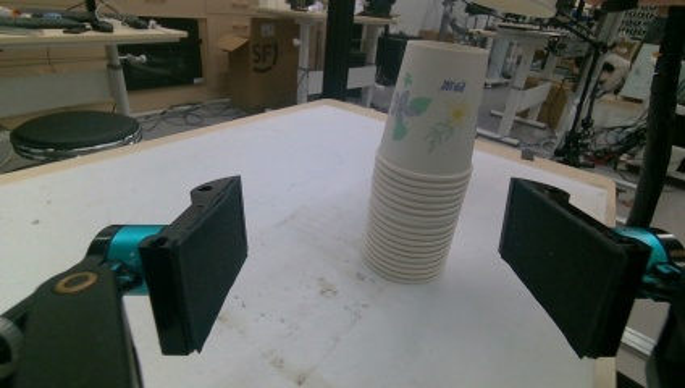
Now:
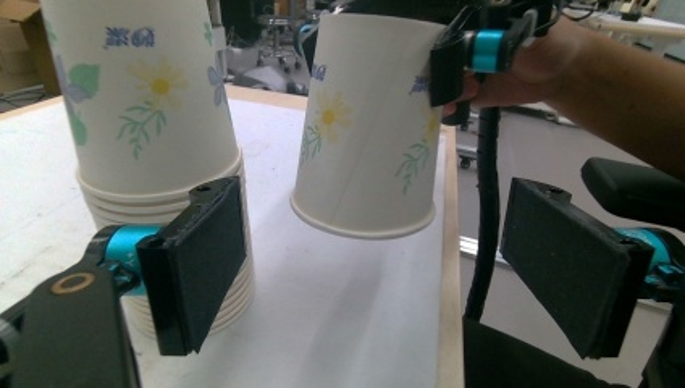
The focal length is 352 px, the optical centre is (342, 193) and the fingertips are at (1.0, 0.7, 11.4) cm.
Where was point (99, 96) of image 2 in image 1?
[424, 114]
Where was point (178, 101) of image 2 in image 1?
[462, 123]
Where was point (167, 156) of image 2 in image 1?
[446, 153]
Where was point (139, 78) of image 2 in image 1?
[449, 108]
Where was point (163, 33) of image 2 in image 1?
[469, 85]
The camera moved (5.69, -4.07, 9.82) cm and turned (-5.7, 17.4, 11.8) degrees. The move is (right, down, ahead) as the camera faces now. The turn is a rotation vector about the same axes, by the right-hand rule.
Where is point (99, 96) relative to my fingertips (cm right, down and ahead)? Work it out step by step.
In image 1: (424, 114)
Lens distortion: small
Corrected for the turn = (424, 114) rotated by (5.7, -17.4, -11.8) degrees = (295, 74)
Shift in x = 295 - 99 = 196 px
Pixels from centre = 295 - 342 = -47 px
Depth = (focal length * move right - pixels from centre * move ahead) / shift = (352 * 5.69 - (-47) * 9.82) / 196 = (2002.88 - (-461.54)) / 196 = 2464.42 / 196 = 12.6 cm
Right of the camera = (x - centre x) * depth / focal length = (99 - 342) * 12.6 / 352 = -8.7 cm
Down from the camera = (y - centre y) * depth / focal length = (96 - 193) * 12.6 / 352 = -3.5 cm
From the fingertips = (right, down, depth) - fingertips = (-8.7, -3.5, 12.6) - (1.0, 0.7, 11.4) = (-9.7, -4.2, 1.2) cm
Between the fingers? no
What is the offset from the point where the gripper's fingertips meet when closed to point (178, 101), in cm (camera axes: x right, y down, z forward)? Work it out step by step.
In image 1: (462, 123)
Lens distortion: small
Corrected for the turn = (462, 123) rotated by (5.7, -17.4, -11.8) degrees = (333, 78)
Shift in x = 333 - 178 = 155 px
Pixels from centre = 333 - 342 = -9 px
Depth = (focal length * move right - pixels from centre * move ahead) / shift = (352 * 5.69 - (-9) * 9.82) / 155 = (2002.88 - (-88.38)) / 155 = 2091.26 / 155 = 13.5 cm
Right of the camera = (x - centre x) * depth / focal length = (178 - 342) * 13.5 / 352 = -6.3 cm
Down from the camera = (y - centre y) * depth / focal length = (101 - 193) * 13.5 / 352 = -3.5 cm
From the fingertips = (right, down, depth) - fingertips = (-6.3, -3.5, 13.5) - (1.0, 0.7, 11.4) = (-7.3, -4.2, 2.1) cm
Between the fingers? no
